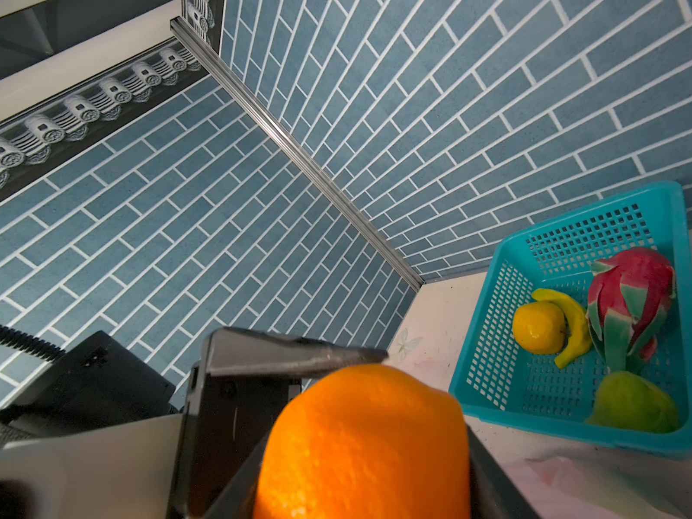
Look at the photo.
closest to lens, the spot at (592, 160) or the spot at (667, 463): the spot at (667, 463)
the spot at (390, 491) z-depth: 59 mm
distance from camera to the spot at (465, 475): 69 mm
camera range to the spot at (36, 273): 588 mm
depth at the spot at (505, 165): 558 mm
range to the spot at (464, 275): 792 mm
